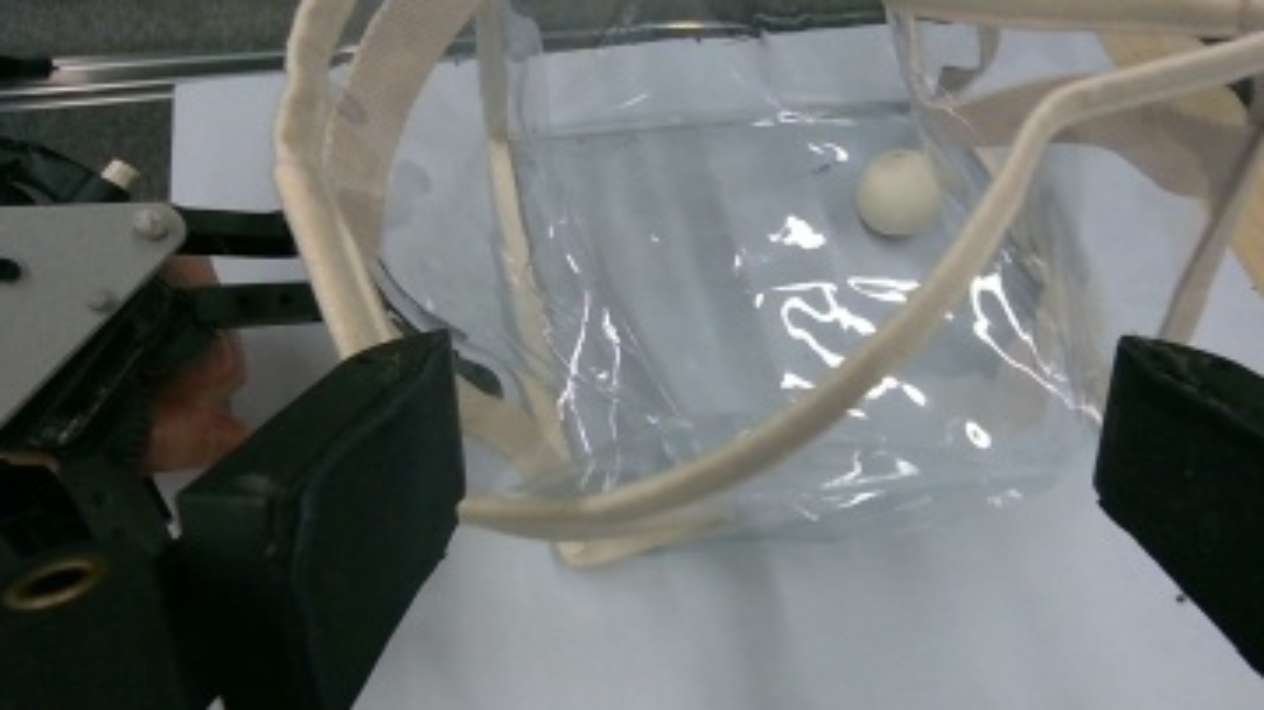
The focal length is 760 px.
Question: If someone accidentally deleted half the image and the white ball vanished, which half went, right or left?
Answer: Right

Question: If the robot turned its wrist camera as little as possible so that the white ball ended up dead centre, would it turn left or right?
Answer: Right

